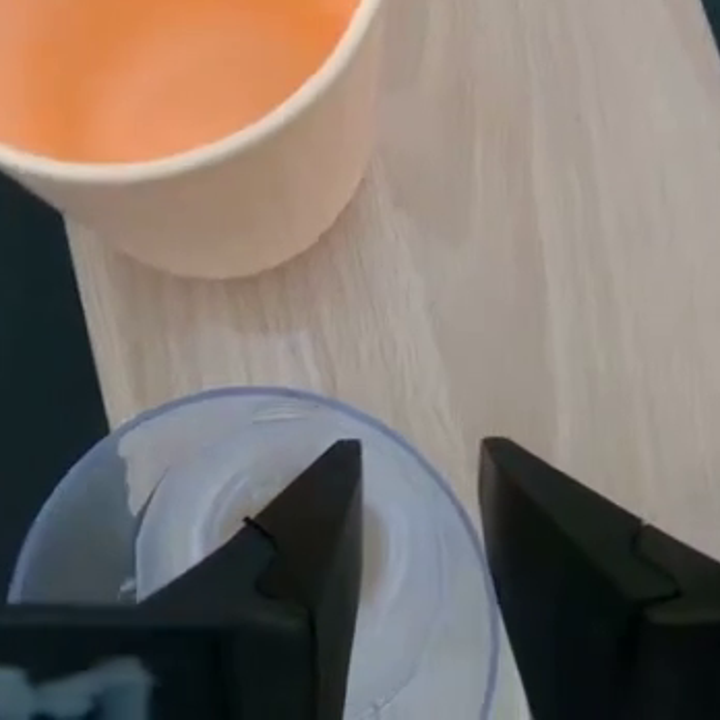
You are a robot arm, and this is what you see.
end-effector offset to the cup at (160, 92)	67 mm to the left; 58 mm up; 110 mm forward
